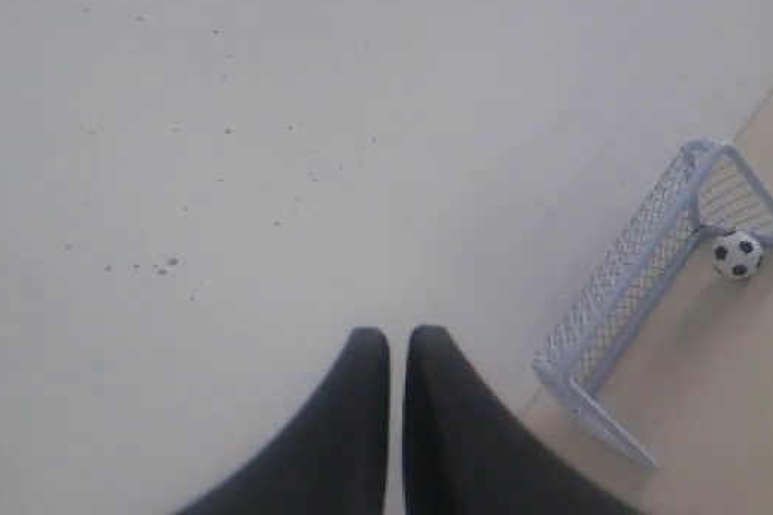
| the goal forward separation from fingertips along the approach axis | 31 cm |
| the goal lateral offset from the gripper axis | 12 cm to the right |
